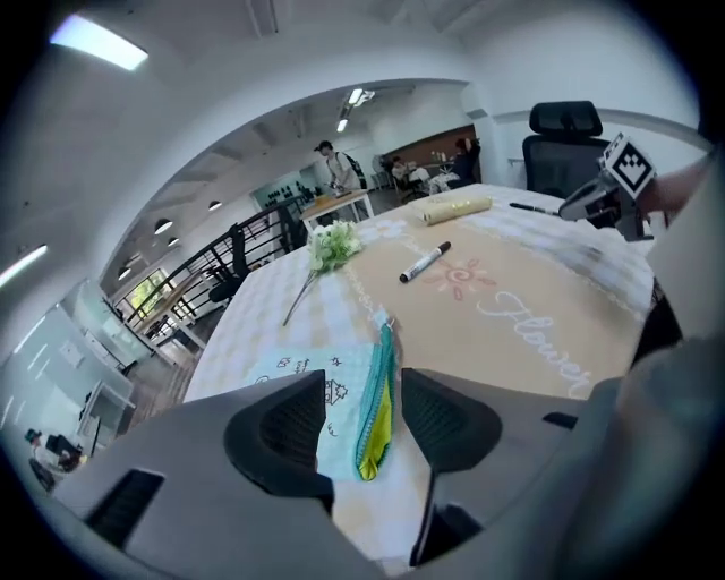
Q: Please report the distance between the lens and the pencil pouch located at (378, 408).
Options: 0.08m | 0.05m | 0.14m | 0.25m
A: 0.14m
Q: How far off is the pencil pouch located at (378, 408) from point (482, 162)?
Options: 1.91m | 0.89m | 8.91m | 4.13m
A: 4.13m
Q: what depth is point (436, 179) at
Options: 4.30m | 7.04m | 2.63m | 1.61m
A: 2.63m
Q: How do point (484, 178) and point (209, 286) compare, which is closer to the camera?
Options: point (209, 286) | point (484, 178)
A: point (209, 286)
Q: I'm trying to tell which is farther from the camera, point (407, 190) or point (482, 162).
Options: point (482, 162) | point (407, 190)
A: point (407, 190)
